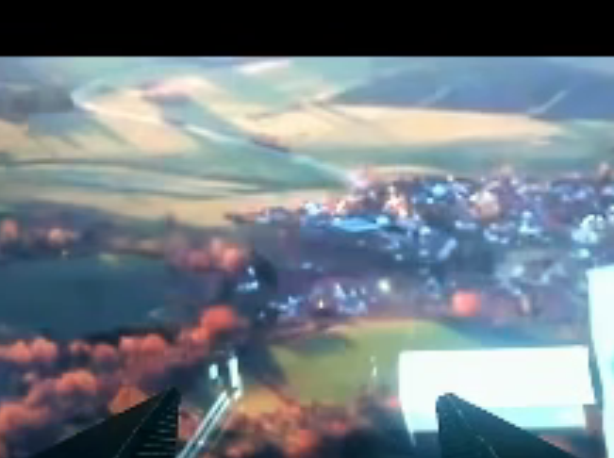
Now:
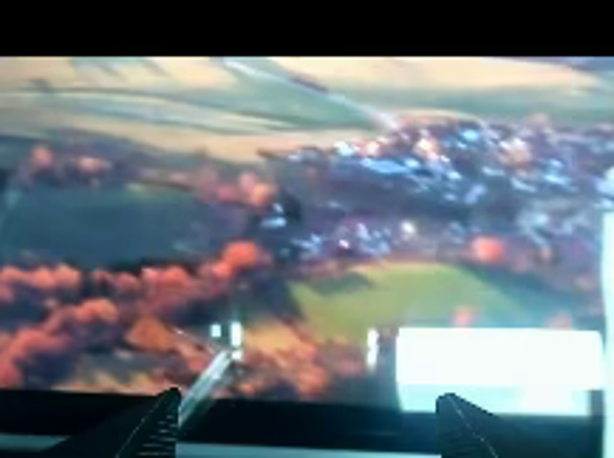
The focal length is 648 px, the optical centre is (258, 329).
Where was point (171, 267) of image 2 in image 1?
[148, 335]
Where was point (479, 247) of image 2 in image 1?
[457, 301]
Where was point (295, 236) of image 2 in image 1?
[271, 298]
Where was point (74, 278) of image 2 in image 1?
[52, 351]
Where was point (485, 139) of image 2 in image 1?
[454, 193]
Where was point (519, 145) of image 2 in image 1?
[488, 198]
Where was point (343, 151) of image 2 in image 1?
[312, 211]
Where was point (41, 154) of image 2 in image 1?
[8, 227]
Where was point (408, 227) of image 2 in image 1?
[384, 285]
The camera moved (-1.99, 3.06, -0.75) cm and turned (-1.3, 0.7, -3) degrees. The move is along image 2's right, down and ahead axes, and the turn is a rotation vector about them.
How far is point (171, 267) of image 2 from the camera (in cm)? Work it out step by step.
In image 1: (148, 335)
Lens distortion: small
With the camera's turn undone = (148, 335) rotated by (1.3, -0.7, 3) degrees = (140, 314)
Disparity in y = 314 − 267 = 47 px
Pixels from centre = 314 − 329 = -15 px
Depth = (focal length × move down − pixels from centre × move ahead) / disparity = (648 × 3.06 − (-15) × (-0.75)) / 47 = (1982.88 − 11.25) / 47 = 1971.63 / 47 = 41.9 cm
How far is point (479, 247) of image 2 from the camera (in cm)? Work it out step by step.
In image 1: (457, 301)
Lens distortion: small
With the camera's turn undone = (457, 301) rotated by (1.3, -0.7, 3) degrees = (450, 297)
Disparity in y = 297 − 247 = 50 px
Pixels from centre = 297 − 329 = -32 px
Depth = (focal length × move down − pixels from centre × move ahead) / disparity = (648 × 3.06 − (-32) × (-0.75)) / 50 = (1982.88 − 24) / 50 = 1958.88 / 50 = 39.2 cm
